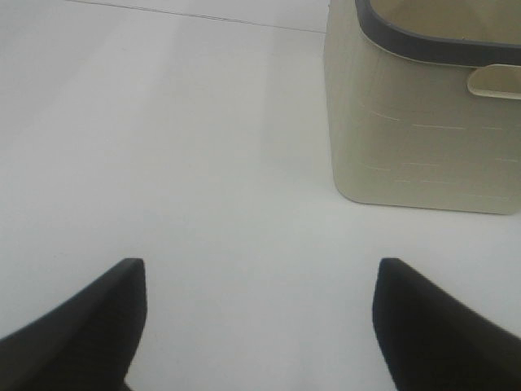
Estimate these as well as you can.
The arm's lateral step to align the jaws with the beige bin seen at <424, 121> is 0.14 meters to the right.
The forward distance from the fingertips along the gripper's axis to the beige bin seen at <424, 121> is 0.24 meters.
